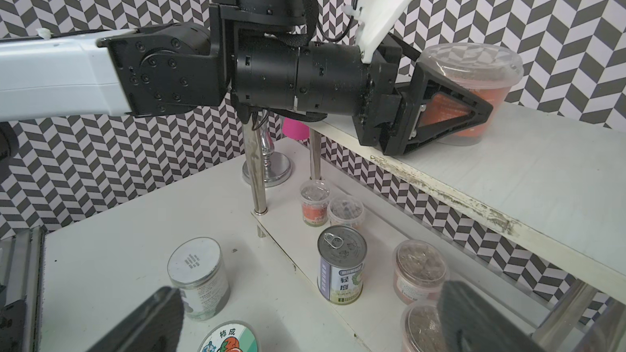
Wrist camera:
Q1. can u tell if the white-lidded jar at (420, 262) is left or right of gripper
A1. Should be right.

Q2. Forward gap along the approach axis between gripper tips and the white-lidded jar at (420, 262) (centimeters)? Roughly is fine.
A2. 22 centimeters along the approach axis.

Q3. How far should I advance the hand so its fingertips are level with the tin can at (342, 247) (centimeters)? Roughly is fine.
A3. The tin can at (342, 247) is 23 centimeters ahead.

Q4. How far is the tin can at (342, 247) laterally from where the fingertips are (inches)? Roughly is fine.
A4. From here, 3 inches to the right.

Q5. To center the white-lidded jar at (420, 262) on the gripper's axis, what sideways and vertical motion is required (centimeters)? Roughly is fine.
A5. Go 18 centimeters to the right and 24 centimeters down.

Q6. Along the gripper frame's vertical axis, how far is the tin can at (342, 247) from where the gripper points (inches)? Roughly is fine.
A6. The gripper's vertical error to the tin can at (342, 247), expressed in its own frame, is 9 inches down.

